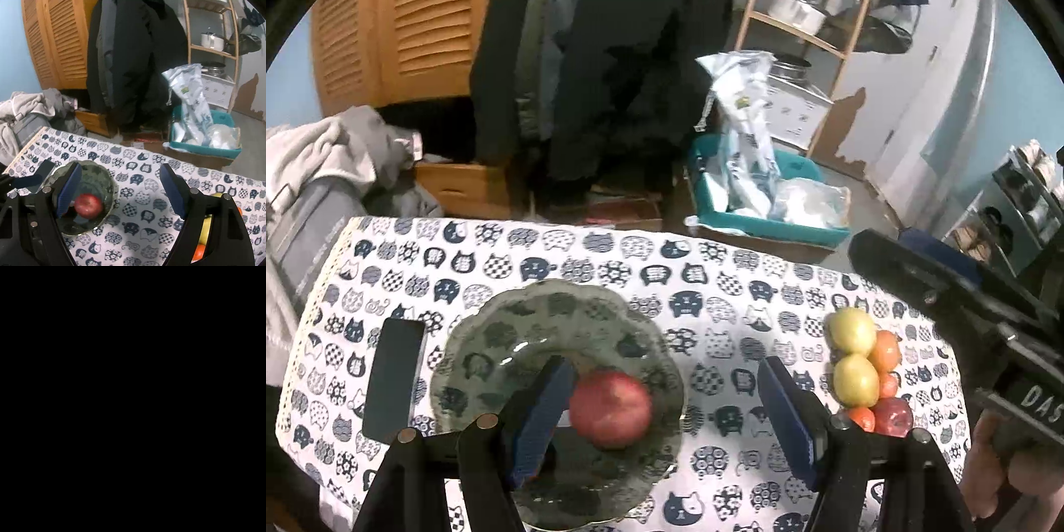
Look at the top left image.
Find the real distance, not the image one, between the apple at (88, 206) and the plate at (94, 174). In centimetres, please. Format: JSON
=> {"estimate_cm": 14}
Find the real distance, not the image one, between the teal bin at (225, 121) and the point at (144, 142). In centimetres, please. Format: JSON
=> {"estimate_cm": 52}
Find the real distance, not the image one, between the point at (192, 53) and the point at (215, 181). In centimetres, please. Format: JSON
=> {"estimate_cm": 84}
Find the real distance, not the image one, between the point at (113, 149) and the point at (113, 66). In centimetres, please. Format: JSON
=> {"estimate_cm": 34}
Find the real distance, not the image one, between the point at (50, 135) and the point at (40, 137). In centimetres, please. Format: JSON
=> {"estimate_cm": 7}
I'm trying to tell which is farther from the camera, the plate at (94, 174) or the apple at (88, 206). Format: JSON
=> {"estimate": "plate"}
